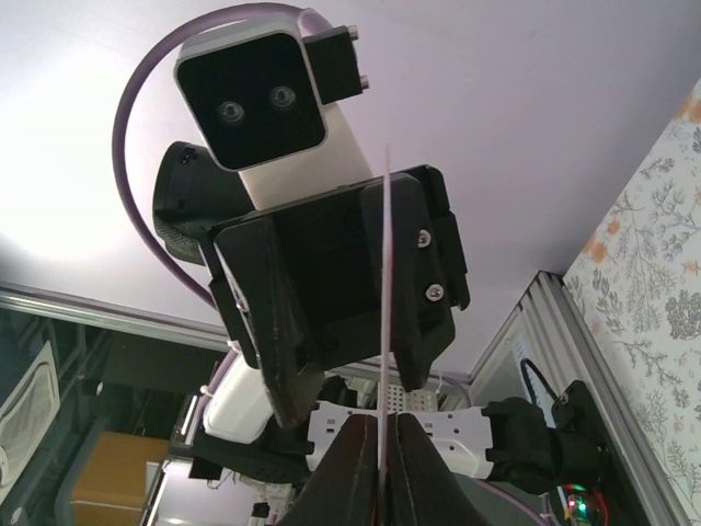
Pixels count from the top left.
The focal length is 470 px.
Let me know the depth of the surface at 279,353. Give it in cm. 12.4
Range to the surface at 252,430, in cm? 44.2
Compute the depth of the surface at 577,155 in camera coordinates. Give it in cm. 62.2
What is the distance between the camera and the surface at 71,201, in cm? 69.9
